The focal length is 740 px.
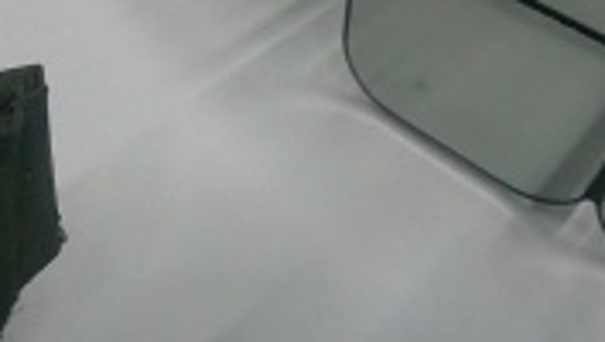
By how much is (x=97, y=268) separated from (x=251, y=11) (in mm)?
78

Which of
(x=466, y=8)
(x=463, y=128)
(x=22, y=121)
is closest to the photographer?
(x=22, y=121)

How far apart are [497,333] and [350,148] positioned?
0.155 feet

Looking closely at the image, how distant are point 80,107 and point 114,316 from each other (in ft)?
0.166

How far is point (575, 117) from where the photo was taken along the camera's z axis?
0.131 meters

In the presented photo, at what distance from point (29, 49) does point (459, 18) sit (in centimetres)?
10.0

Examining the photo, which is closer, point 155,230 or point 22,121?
point 22,121

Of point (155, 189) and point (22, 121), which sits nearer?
point (22, 121)

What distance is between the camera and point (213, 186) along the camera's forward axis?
0.150 m

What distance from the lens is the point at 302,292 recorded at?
13.7cm

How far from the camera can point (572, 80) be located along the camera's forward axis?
12.6 cm

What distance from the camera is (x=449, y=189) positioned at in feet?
0.503

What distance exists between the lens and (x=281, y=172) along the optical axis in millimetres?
153

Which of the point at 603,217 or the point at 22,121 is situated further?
the point at 603,217

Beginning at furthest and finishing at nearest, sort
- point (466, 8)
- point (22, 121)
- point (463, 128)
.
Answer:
point (463, 128), point (466, 8), point (22, 121)

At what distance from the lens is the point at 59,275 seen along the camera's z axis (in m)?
0.136

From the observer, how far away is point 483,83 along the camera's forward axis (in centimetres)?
14.0

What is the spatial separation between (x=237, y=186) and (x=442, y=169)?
0.043 meters

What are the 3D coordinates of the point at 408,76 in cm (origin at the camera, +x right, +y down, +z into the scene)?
(2.2, -2.0, 15.3)

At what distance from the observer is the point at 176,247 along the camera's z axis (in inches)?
5.55

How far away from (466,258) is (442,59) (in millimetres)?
38

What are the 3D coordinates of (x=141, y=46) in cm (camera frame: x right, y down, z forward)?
(-3.8, -3.0, 17.4)

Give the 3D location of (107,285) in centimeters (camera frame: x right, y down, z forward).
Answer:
(-3.5, 2.0, 13.5)
